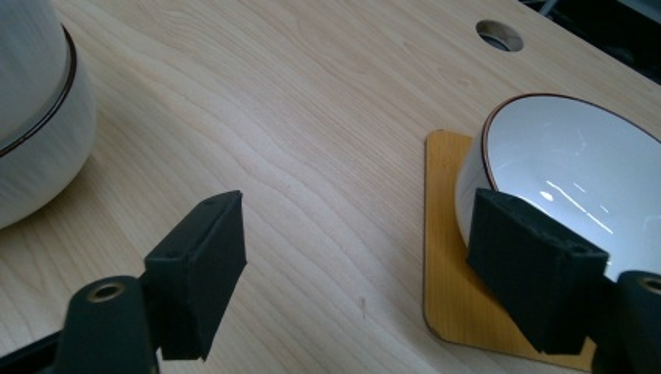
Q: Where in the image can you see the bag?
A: No bag in view, so I can't say.
